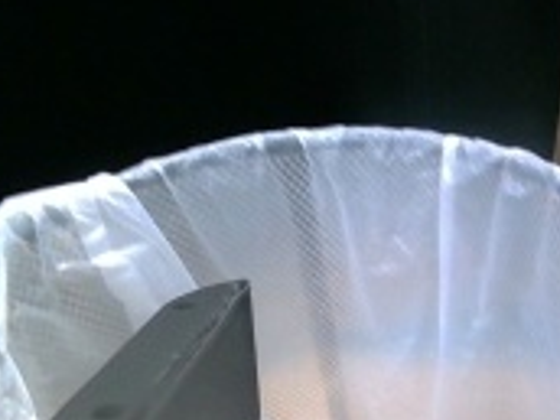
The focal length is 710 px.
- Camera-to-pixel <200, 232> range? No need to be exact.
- I'd say 0.30 meters.
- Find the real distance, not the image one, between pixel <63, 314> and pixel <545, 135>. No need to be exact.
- ~1.40 meters
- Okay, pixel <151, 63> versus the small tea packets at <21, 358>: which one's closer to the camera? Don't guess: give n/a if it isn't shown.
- n/a
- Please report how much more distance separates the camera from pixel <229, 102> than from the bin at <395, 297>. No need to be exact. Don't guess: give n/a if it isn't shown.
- By about 0.65 meters.
